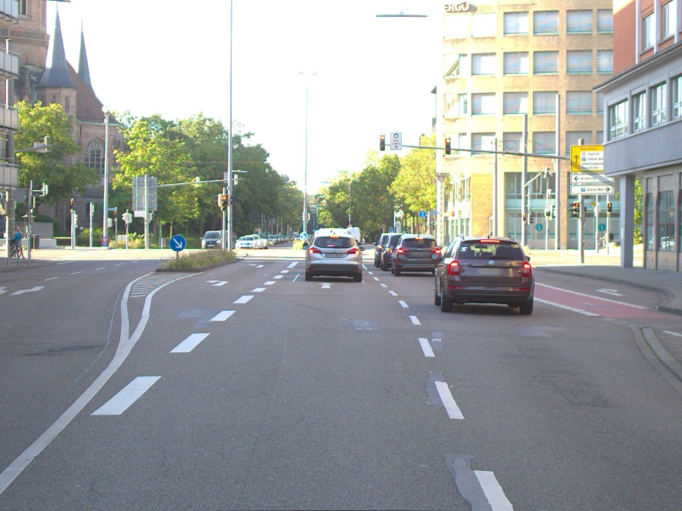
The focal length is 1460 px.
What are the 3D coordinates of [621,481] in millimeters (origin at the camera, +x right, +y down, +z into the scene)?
(1822, 1457, 9492)

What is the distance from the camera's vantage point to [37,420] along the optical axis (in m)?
12.0

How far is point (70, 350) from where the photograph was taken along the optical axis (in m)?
18.5

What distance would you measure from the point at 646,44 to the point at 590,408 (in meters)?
50.1

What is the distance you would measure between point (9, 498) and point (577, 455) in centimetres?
412

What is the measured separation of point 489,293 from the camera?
26.5 metres

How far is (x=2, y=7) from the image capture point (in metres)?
70.7

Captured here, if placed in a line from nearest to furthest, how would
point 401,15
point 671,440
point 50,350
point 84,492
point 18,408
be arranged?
point 84,492 < point 671,440 < point 18,408 < point 50,350 < point 401,15

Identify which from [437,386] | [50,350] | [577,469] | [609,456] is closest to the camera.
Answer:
[577,469]

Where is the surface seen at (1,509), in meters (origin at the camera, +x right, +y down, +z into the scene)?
(-1.92, 1.43, 8.23)

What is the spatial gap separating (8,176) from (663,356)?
59.1 meters

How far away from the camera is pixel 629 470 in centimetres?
991

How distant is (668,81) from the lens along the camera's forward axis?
56.1m

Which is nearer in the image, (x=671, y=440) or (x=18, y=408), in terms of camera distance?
(x=671, y=440)

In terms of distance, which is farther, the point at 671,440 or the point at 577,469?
the point at 671,440

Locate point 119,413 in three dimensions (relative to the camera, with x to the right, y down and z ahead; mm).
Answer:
(-1875, 1335, 12383)

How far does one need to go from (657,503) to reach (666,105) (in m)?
50.2

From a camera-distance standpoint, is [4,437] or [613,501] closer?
[613,501]

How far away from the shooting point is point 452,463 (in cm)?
992

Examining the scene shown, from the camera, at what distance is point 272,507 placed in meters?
8.22

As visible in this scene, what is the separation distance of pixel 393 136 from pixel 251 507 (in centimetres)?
6564

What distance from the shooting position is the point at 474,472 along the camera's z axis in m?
9.61

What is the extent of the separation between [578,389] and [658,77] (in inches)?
1750
